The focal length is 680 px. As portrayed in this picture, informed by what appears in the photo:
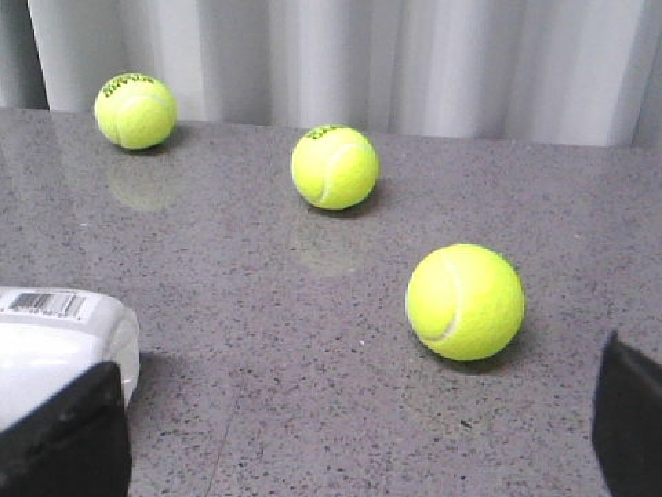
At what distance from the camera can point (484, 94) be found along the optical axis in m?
0.65

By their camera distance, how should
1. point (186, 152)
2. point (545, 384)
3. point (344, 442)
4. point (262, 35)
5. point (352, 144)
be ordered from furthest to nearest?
point (262, 35)
point (186, 152)
point (352, 144)
point (545, 384)
point (344, 442)

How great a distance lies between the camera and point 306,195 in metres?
0.53

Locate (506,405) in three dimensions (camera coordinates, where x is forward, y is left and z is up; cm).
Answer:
(37.5, -9.6, -8.5)

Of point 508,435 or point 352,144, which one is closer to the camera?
point 508,435

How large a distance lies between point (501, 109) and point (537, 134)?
0.156 feet

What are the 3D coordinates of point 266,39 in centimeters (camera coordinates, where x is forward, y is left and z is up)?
(66.3, 6.3, 20.6)

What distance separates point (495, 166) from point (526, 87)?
110 mm

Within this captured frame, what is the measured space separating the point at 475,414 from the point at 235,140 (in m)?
0.38

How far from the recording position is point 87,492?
0.327ft

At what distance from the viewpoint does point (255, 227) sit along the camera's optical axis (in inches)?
20.39

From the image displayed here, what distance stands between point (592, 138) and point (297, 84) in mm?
297

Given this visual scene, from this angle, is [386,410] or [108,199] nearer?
[386,410]

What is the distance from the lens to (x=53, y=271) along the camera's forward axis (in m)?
0.47

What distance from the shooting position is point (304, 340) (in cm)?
41.6

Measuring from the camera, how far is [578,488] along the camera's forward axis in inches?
13.11

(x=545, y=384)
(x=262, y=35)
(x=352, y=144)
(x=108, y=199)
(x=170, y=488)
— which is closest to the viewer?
(x=170, y=488)

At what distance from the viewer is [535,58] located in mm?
649

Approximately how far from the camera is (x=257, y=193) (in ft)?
1.83

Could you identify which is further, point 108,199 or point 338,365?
point 108,199

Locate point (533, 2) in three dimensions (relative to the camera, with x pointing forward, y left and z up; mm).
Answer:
(618, -187, 228)

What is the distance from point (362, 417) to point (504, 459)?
75mm

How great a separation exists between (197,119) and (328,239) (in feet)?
0.82
